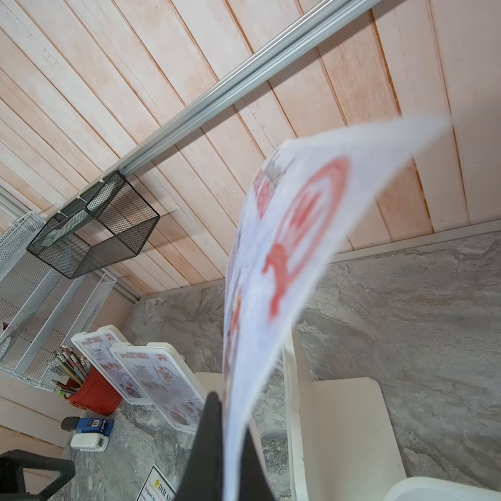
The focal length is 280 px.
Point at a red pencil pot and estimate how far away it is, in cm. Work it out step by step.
Location: (96, 397)
Edge pixels: (82, 385), (115, 410)
Size in pixels = √((115 - 82)² + (410 - 385)²) = 41 px
Real size ≈ 10.6 cm
Distance from the camera = focal length · real size / size in pixels = 280 · 10.6 / 41 = 72.4 cm
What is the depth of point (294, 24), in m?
0.330
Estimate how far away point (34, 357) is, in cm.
72.3
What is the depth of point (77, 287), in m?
0.853
